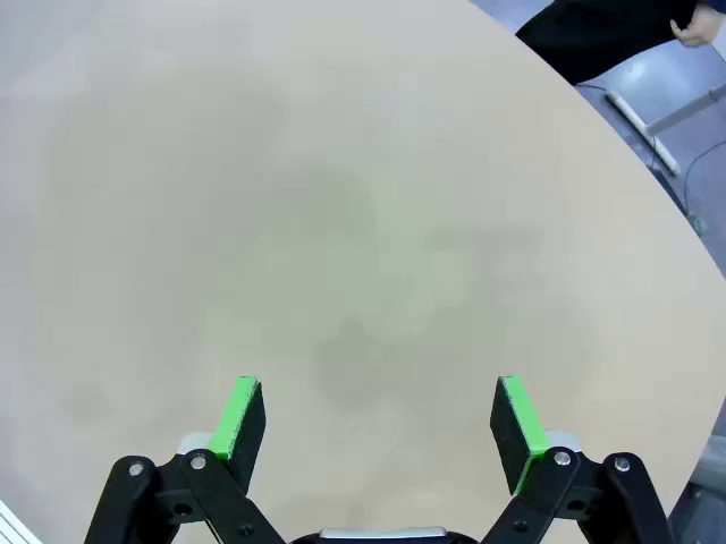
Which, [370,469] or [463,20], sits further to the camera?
[463,20]

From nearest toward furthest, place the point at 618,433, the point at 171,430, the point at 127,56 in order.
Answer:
1. the point at 171,430
2. the point at 127,56
3. the point at 618,433

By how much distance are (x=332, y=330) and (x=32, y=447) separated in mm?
245

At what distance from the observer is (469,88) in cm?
30.0

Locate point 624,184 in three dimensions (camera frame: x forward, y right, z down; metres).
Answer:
(0.321, 0.241, -0.090)

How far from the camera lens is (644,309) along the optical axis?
1.007ft

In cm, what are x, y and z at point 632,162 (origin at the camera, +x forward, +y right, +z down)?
(32.8, 26.0, -11.5)

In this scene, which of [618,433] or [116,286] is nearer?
[116,286]

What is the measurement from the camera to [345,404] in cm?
25.5

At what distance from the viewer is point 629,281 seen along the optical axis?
1.005 feet

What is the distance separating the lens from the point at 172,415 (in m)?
0.235

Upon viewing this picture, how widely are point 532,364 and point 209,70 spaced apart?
324mm

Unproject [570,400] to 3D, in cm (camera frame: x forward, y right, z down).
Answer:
(28.3, 15.9, 9.3)

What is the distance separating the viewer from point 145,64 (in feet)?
0.842

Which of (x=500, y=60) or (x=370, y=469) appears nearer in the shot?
(x=370, y=469)

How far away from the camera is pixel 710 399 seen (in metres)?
0.316

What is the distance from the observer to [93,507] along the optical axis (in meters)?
0.215

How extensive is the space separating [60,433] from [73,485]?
40 mm

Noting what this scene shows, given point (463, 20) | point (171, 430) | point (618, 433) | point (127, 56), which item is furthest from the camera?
point (463, 20)

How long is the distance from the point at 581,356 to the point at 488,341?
0.086 meters

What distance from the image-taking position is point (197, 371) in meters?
0.242

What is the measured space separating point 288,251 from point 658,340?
0.330m

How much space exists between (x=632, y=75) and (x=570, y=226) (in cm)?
194.2
